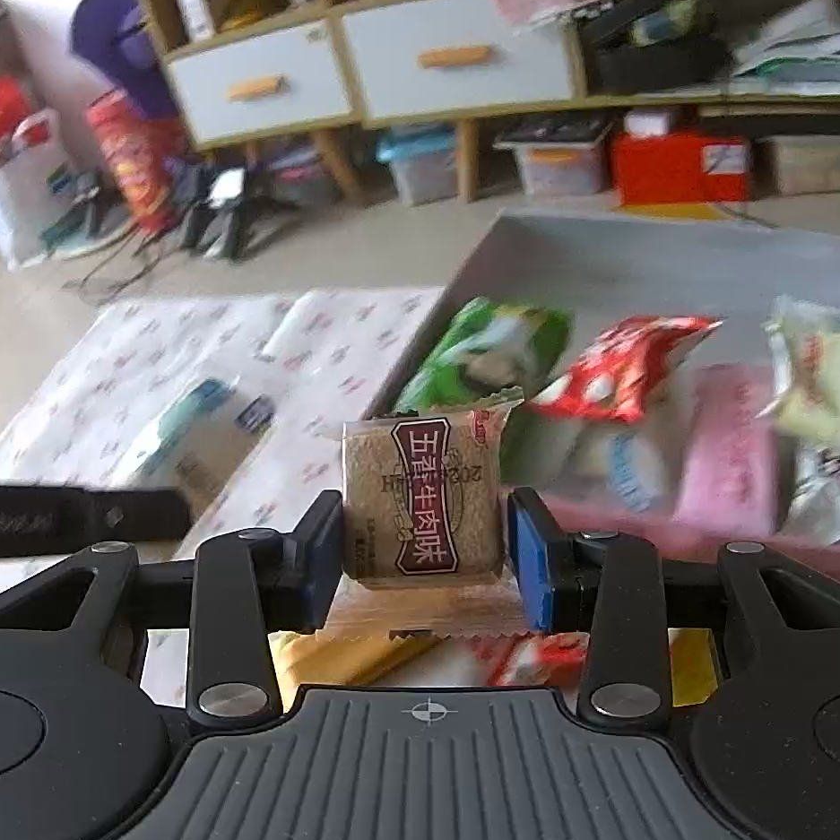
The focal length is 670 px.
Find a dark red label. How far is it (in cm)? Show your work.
Pixel: (421, 443)
Edges: (419, 420), (427, 573)
Apparent span = √((427 - 419)² + (573 - 420)²) = 153 px
True span ≈ 3.1 cm
Distance from the camera = focal length · true span / apparent span = 670 · 3.1 / 153 = 13.6 cm
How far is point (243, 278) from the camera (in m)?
1.202
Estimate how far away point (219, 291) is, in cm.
118.2
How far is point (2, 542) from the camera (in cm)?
11.9
